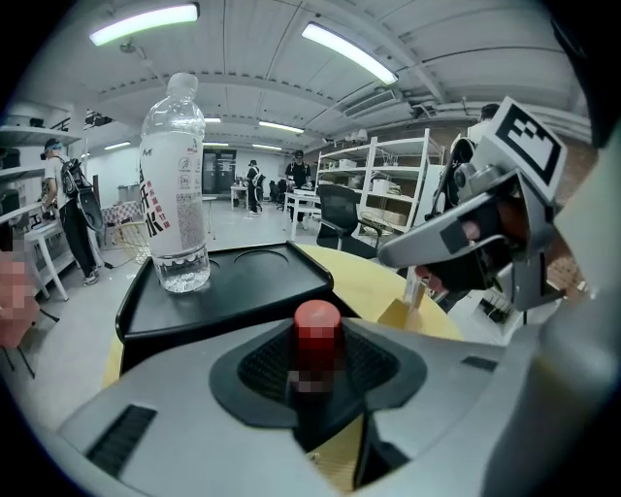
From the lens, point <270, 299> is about 15 centimetres away.
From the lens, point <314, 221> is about 431 centimetres away.
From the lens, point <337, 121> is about 319 centimetres away.
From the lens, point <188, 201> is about 10 centimetres away.
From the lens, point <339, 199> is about 152 centimetres away.
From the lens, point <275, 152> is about 522 centimetres away.
